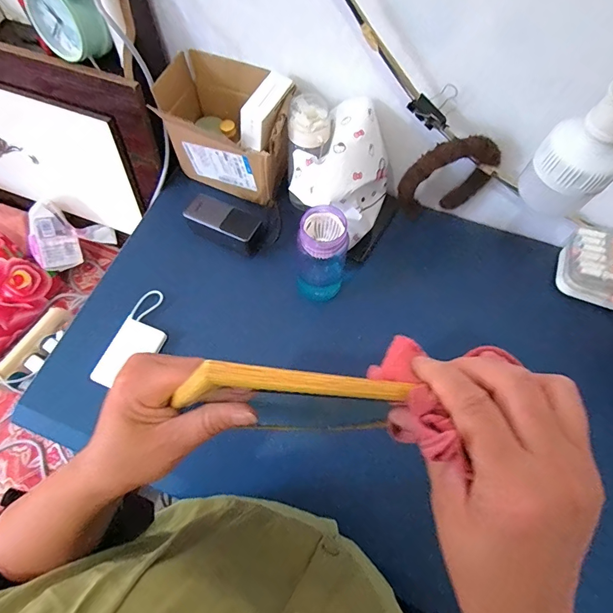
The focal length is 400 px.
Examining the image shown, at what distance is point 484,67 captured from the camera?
51.4 centimetres

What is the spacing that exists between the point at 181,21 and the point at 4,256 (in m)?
0.702

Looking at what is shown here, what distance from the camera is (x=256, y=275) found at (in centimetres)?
68.9

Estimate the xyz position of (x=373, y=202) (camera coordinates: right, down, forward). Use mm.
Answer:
(113, -175, 662)

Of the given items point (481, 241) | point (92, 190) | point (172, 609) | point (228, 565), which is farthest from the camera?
point (92, 190)

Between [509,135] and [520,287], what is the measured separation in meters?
0.330

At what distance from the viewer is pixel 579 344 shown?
28.58 inches

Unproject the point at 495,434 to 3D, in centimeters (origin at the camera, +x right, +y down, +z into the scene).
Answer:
(8.1, 5.4, 17.0)

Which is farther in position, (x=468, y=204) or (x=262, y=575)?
(x=468, y=204)

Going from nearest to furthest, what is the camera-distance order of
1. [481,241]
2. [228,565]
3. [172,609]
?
[172,609] → [228,565] → [481,241]

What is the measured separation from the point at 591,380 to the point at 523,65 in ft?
1.786

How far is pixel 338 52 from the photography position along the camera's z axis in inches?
22.27

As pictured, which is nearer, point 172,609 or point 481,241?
point 172,609

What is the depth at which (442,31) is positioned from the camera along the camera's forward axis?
50.1 centimetres

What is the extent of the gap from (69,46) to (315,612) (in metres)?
0.823

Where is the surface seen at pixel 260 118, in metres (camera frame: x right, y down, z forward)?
(-0.069, -0.281, 0.588)

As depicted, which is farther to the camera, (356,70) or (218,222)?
(218,222)

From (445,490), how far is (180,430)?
0.146 metres

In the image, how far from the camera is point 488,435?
170mm

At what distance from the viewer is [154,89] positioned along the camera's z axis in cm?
63.4

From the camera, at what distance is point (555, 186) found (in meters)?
0.355

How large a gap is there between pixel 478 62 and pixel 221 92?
0.446m

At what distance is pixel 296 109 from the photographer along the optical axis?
594 mm
